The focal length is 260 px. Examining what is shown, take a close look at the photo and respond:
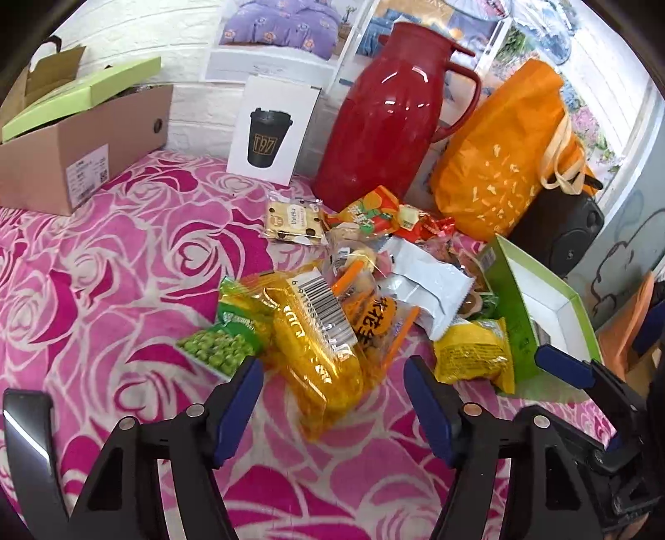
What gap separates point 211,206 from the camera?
0.24 metres

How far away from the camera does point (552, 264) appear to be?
0.36 metres

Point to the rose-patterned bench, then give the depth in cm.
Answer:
[125, 291], 15.7 cm

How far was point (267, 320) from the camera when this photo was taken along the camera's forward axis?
16.4cm

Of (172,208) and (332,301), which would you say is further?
(172,208)

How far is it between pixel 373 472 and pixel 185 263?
0.720 ft

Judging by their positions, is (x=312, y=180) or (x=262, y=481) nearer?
(x=262, y=481)

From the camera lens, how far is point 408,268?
0.23 meters

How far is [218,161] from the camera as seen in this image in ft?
1.07

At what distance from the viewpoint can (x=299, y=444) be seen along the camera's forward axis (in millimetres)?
140

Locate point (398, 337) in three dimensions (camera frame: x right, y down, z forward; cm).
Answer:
(5.2, 3.7, 20.1)

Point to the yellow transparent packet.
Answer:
(316,349)

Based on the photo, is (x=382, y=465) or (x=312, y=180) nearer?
(x=382, y=465)

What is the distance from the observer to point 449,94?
289 mm

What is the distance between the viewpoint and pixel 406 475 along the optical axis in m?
0.14

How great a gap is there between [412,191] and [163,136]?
1.564 ft

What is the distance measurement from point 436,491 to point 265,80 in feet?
1.46

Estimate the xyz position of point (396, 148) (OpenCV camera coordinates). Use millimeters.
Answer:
(79, -181, 282)

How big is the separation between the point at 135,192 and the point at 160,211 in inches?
2.42
